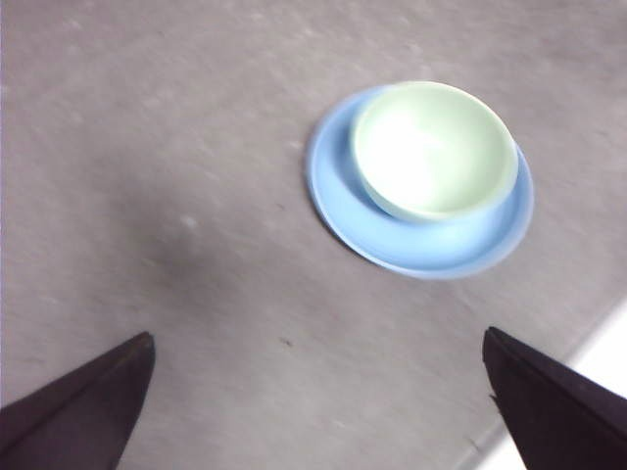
Find out if the surface at (339,97) is farther than 40in from the camera
Return a boolean.
false
Can you estimate how far the surface at (521,407) is from the surface at (181,98)?
about 17in
Would you say the surface at (181,98) is behind the surface at (521,407), depth-wise, from the camera's view? Return a boolean.
true
distance from the surface at (431,229) to the surface at (381,70)?
about 8in
Quick one: the surface at (381,70) or the surface at (431,229), which is farther out from the camera?
the surface at (381,70)
